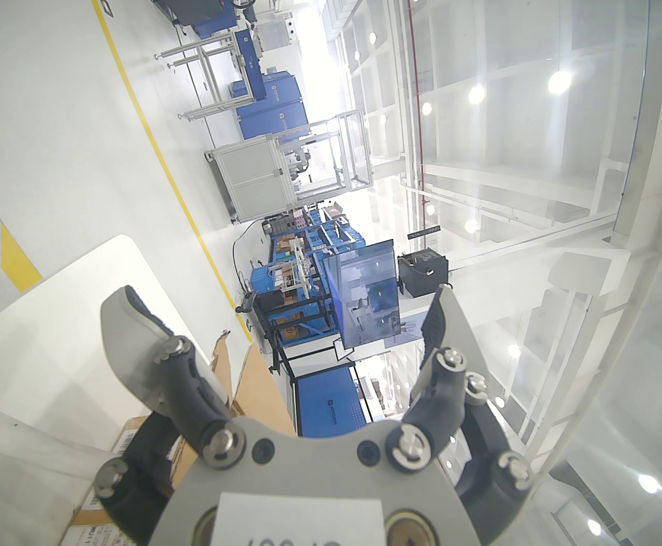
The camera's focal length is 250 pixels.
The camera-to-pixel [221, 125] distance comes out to 3.91 m.
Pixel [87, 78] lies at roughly 1.19 m from the camera.
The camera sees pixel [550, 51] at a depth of 2.88 m.
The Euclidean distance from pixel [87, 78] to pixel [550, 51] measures 5.08 m.
